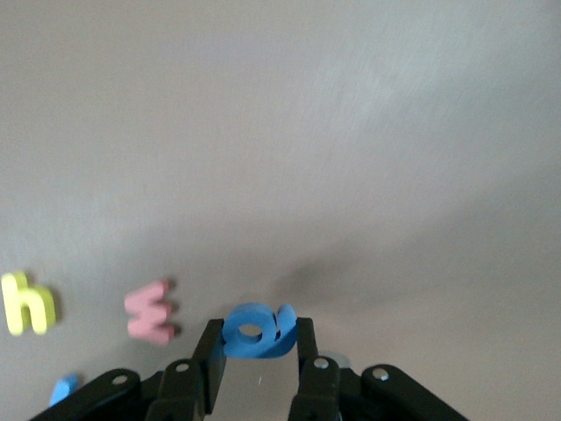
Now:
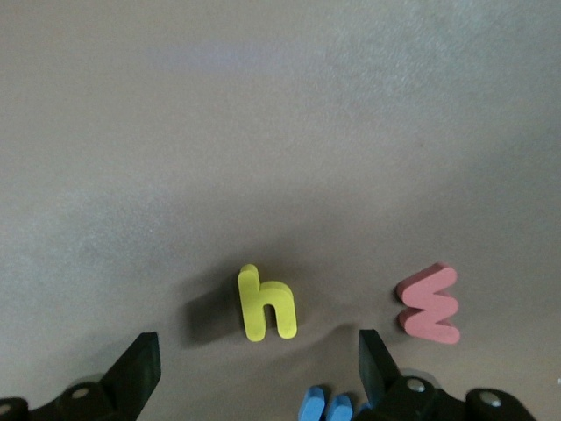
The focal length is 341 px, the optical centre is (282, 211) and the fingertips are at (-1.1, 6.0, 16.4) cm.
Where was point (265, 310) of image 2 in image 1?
[22, 309]
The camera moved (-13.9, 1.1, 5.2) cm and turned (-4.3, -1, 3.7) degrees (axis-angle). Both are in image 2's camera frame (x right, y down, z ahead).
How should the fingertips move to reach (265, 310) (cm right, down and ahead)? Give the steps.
Same point in image 1: (22, 309)
Lens distortion: small
With the camera's turn undone = (22, 309) rotated by (4.3, 1, -3.7) degrees = (42, 297)
Disparity in x = 42 − 265 = -223 px
Pixels from centre = 42 − 282 = -240 px
Depth = (focal length × move right − pixels from centre × move ahead) / disparity = (341 × (-13.9) − (-240) × 5.2) / (-223) = (-4739.9 − (-1248)) / (-223) = -3491.9 / (-223) = 15.7 cm
Right of the camera = (x − centre x) × depth / focal length = (265 − 282) × 15.7 / 341 = -0.8 cm
Down from the camera = (y − centre y) × depth / focal length = (310 − 211) × 15.7 / 341 = 4.6 cm
Offset = (right, down, depth) − fingertips = (-0.8, 4.6, 15.7) − (-1.1, 6.0, 16.4) = (0.3, -1.4, -0.7) cm
Between the fingers? maybe
